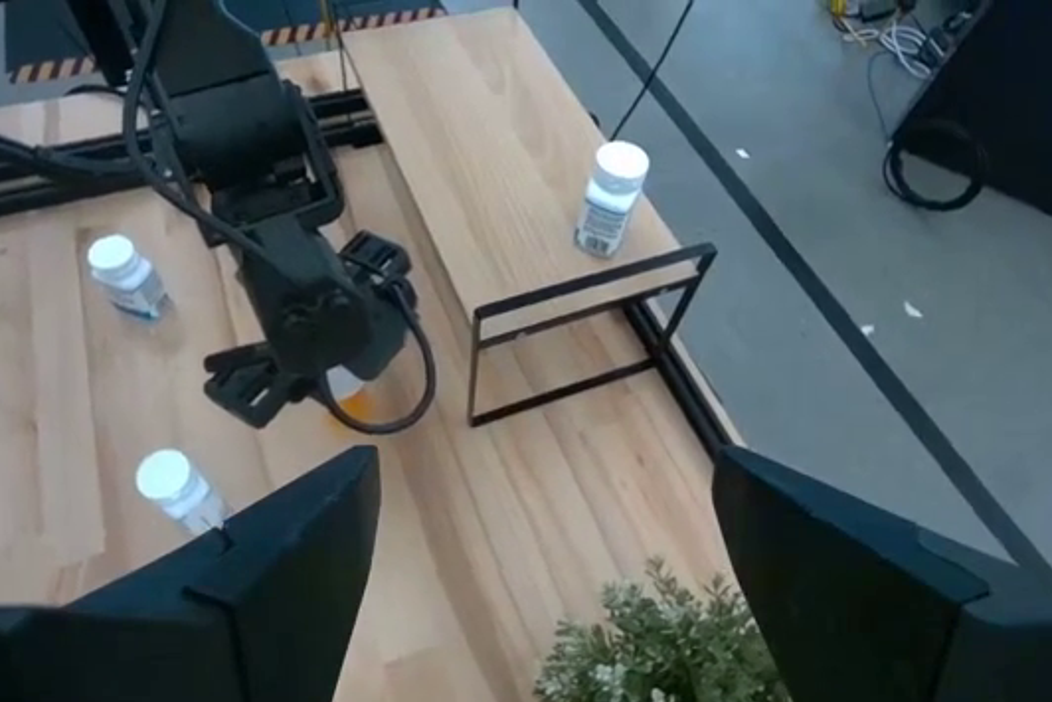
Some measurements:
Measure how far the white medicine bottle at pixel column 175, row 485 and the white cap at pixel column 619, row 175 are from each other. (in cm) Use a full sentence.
The vector from the white medicine bottle at pixel column 175, row 485 to the white cap at pixel column 619, row 175 has a length of 39.9 centimetres.
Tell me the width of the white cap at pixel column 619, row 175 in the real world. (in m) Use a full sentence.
The breadth of the white cap at pixel column 619, row 175 is about 0.038 metres.
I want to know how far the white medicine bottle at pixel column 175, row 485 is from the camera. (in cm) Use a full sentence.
The camera sees the white medicine bottle at pixel column 175, row 485 at a depth of 47.4 centimetres.
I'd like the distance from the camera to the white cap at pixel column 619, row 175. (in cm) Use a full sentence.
Relative to the camera, the white cap at pixel column 619, row 175 sits at a depth of 46.8 centimetres.
